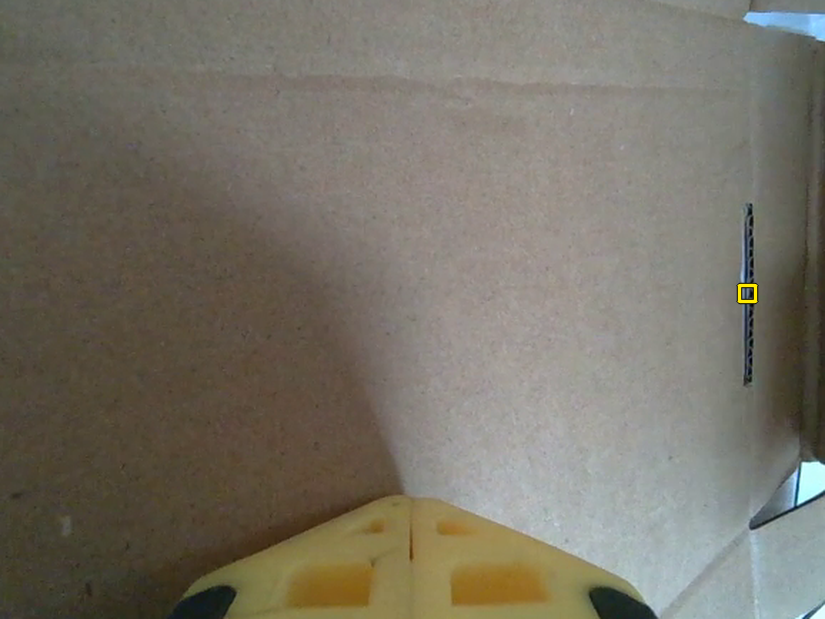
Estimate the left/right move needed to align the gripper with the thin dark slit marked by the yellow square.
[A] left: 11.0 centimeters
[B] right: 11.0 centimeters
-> [B] right: 11.0 centimeters
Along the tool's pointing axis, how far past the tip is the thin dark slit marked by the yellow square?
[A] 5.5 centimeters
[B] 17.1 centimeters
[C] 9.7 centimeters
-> [C] 9.7 centimeters
